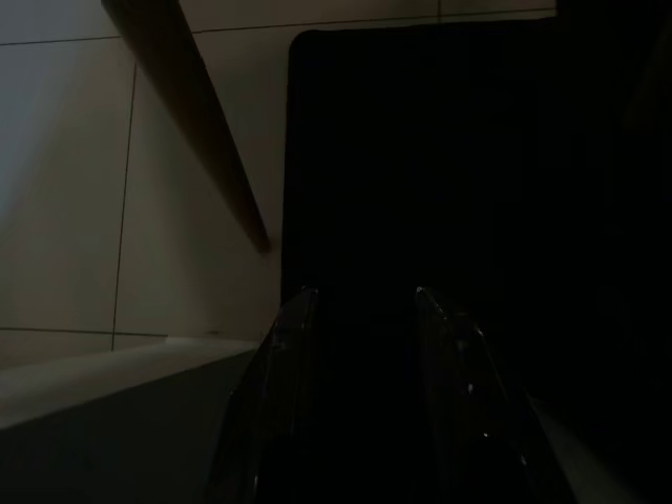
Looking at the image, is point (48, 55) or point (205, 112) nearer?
point (205, 112)

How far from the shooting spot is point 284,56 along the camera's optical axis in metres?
0.785

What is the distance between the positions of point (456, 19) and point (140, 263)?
73.0 centimetres

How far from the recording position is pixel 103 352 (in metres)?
0.769

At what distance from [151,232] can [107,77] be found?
0.340 meters

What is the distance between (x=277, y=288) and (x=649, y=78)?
62.5 centimetres

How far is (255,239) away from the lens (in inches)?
26.86

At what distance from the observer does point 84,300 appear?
0.786m

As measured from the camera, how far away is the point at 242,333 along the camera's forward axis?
2.408 feet

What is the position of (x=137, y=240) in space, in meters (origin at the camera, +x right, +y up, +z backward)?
(-0.375, 0.022, -0.788)

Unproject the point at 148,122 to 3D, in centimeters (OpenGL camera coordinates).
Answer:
(-36.5, 25.5, -81.3)

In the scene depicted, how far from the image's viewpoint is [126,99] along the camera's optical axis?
825mm

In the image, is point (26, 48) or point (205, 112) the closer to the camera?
point (205, 112)

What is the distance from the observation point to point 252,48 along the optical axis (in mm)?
797

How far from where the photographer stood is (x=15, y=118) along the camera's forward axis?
0.850m

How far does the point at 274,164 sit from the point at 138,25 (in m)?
0.477

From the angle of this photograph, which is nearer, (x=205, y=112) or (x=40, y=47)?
(x=205, y=112)
